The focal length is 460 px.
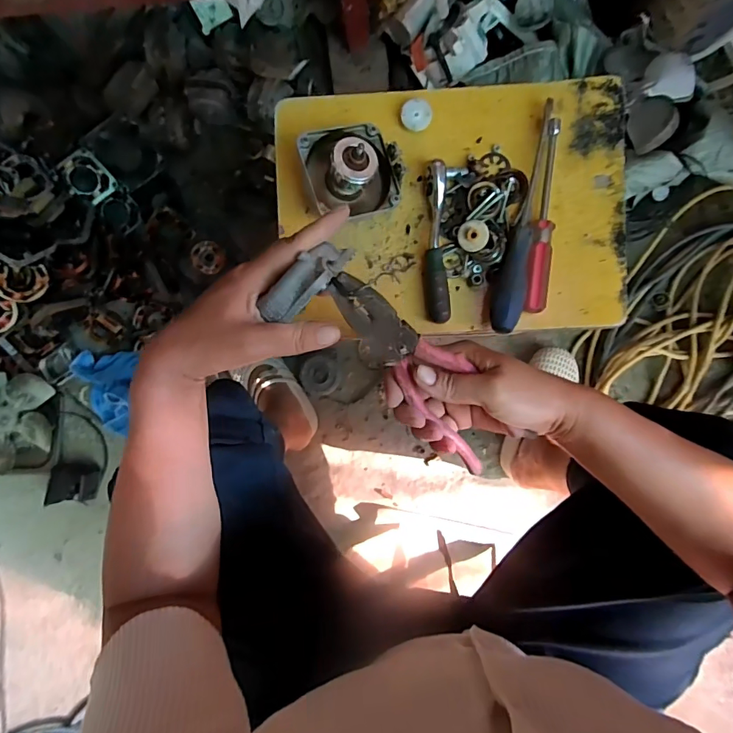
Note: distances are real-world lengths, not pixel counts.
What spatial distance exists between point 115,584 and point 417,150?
45.1 centimetres

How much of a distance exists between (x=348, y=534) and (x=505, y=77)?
0.875 metres

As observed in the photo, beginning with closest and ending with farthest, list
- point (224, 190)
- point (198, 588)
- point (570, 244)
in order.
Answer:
point (198, 588) < point (570, 244) < point (224, 190)

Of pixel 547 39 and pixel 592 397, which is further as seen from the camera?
pixel 547 39

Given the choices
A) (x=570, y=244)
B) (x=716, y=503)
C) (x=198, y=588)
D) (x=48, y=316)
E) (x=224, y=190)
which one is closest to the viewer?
(x=716, y=503)

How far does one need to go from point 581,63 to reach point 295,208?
2.171 feet

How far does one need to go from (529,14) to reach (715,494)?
823 mm

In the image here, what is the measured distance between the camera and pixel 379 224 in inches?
17.67

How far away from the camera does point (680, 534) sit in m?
0.338

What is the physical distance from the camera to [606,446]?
0.334 meters

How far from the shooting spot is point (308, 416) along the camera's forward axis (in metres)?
0.877

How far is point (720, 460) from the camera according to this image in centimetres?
34.0

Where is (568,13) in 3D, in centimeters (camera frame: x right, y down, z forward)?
(33.9, -59.1, 76.5)

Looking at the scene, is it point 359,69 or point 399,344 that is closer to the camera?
point 399,344

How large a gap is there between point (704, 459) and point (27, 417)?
98.2 cm

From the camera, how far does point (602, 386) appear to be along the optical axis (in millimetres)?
840

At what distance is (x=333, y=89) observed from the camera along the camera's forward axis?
853mm

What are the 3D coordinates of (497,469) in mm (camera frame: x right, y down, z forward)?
(243, 191, 851)

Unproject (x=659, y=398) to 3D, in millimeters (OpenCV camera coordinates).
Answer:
(551, 60, 860)

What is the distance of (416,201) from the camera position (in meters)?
0.447

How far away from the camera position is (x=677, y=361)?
84.3 cm

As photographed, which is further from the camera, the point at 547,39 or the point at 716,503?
the point at 547,39

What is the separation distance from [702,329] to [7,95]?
1.325 metres
